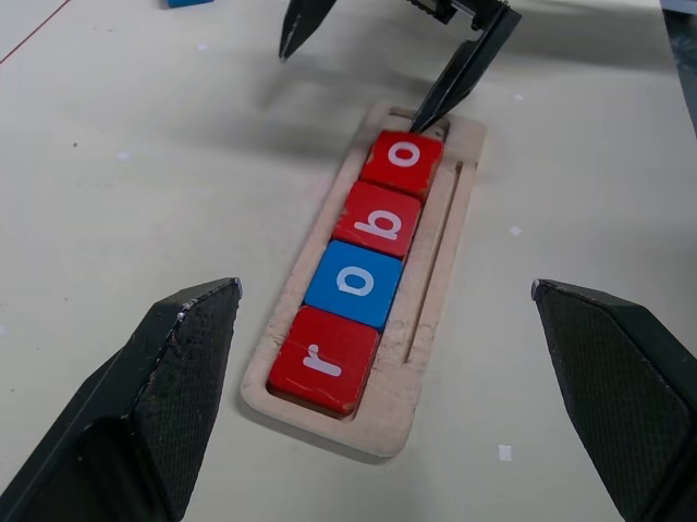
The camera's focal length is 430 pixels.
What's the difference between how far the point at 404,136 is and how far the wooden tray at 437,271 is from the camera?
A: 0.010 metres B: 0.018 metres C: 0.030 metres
C
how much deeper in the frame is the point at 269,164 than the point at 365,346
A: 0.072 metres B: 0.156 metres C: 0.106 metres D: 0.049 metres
D
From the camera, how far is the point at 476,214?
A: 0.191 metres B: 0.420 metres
A
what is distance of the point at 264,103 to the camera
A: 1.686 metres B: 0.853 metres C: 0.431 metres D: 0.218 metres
D
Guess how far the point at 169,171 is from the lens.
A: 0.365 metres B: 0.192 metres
B
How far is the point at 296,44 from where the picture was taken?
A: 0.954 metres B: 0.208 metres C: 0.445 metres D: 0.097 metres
B
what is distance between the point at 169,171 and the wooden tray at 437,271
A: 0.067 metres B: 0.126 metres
B
